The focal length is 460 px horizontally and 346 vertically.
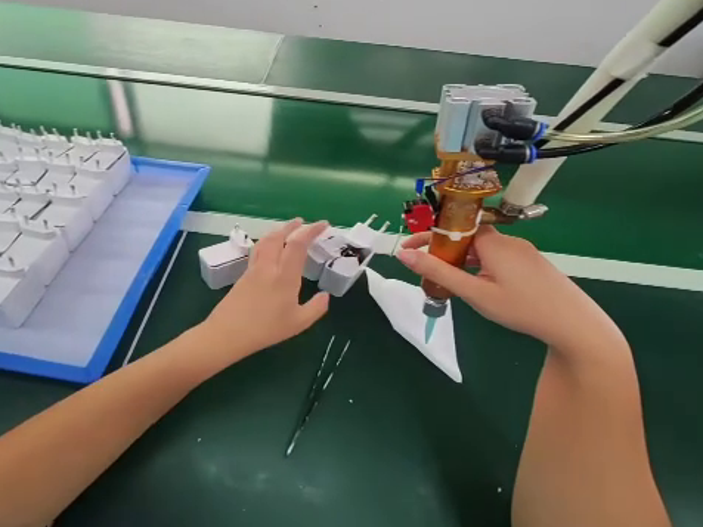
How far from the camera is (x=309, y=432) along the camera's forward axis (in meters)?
0.419

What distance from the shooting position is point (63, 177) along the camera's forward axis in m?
0.478

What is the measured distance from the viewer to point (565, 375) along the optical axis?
0.313 m

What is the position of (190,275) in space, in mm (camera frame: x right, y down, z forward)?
(-183, 19, 517)

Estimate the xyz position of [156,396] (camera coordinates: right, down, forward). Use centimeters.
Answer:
(-13.7, 12.0, 33.6)

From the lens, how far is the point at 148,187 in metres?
0.540

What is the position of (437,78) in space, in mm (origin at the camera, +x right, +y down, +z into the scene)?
(347, -975, 1772)

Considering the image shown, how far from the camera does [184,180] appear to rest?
21.17 inches

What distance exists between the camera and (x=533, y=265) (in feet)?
1.009

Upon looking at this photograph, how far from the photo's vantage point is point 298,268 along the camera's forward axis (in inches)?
14.90

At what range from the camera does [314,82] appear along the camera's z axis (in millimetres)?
1584

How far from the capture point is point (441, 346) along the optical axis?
501 millimetres
